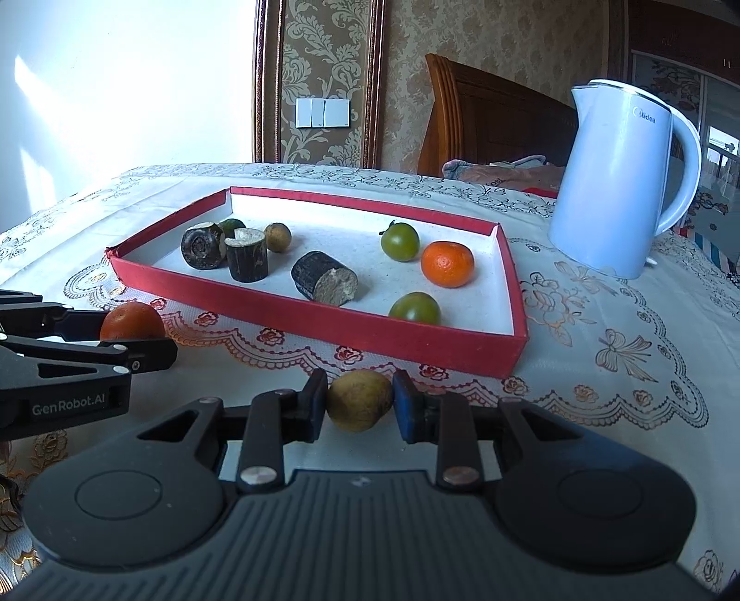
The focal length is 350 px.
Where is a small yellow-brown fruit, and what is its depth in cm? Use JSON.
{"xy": [360, 398], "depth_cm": 12.3}
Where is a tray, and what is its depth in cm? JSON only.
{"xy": [324, 319], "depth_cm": 20.2}
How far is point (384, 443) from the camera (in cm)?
15.6
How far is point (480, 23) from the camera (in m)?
1.066
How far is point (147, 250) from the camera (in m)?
0.280
